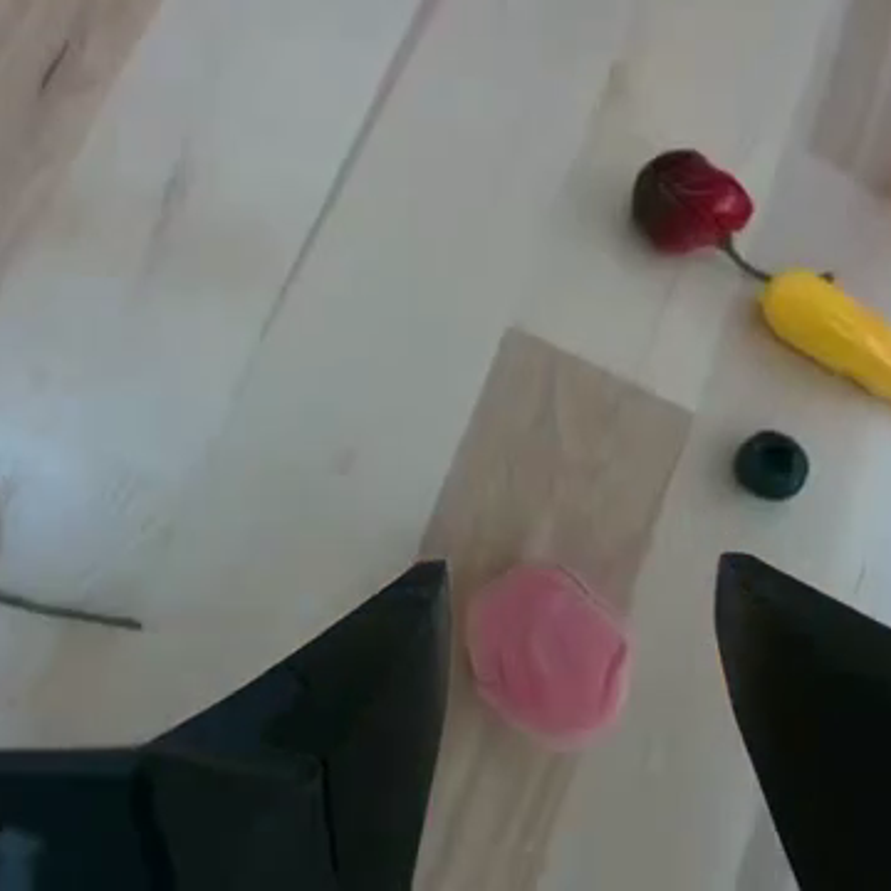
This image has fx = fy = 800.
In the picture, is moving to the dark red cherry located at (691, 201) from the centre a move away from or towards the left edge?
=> away from
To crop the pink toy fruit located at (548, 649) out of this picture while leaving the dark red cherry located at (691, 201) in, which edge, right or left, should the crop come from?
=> left
